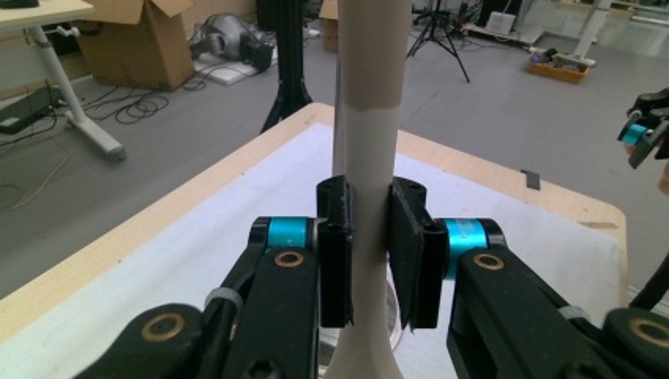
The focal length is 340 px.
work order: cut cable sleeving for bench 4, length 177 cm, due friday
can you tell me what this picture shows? a black robot gripper is holding a tall pale object upright over a table with a white top, with boxes and cables on the floor behind.
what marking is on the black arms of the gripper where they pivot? round brass-coloured rings
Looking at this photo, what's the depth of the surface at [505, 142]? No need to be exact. Roughly 1.8 metres.
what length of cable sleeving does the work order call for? the work order calls for 177 cm of cable sleeving.
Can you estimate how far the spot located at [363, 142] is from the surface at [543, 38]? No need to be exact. Roughly 4.1 metres.
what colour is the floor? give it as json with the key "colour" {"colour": "grey"}
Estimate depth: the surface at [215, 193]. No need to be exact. Roughly 0.5 metres.
